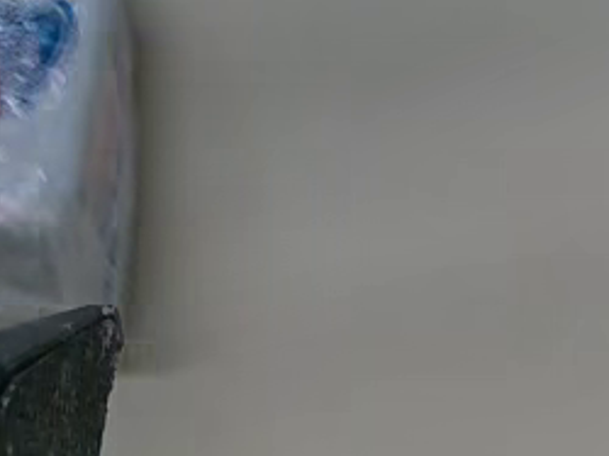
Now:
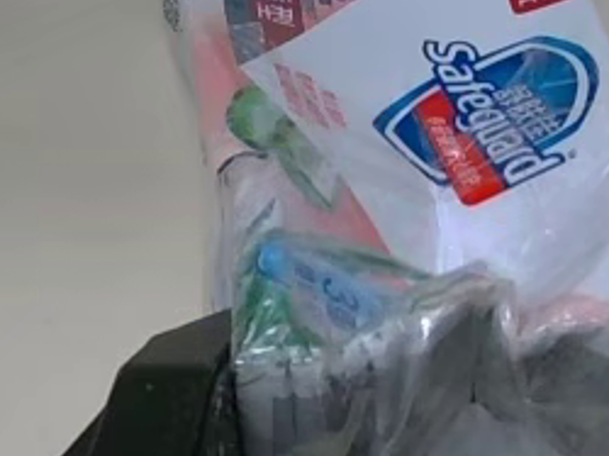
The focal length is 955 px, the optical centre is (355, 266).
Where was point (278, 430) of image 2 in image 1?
moved
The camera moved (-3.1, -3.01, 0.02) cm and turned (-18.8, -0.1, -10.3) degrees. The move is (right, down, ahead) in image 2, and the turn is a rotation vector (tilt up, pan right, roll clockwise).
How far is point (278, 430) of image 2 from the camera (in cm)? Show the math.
Match in image 1: it moved, so can't triangulate
Depth by eye ≈ 8.2 cm
